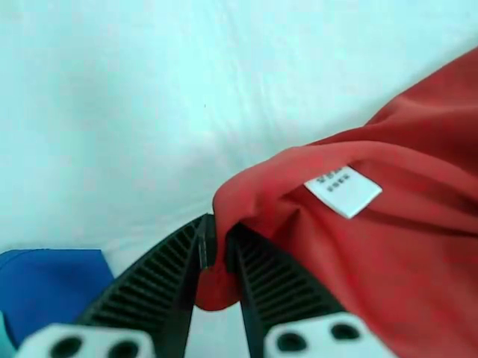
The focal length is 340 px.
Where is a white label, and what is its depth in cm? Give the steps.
Pixel: (343, 190)
Endpoints: (327, 206), (356, 171)
Apparent size = √((356 - 327)² + (206 - 171)²) = 45 px
True size ≈ 1.8 cm
Distance = focal length · true size / apparent size = 340 · 1.8 / 45 = 13.6 cm
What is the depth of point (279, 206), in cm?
13.9
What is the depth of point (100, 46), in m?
0.18
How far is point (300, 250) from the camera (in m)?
0.14
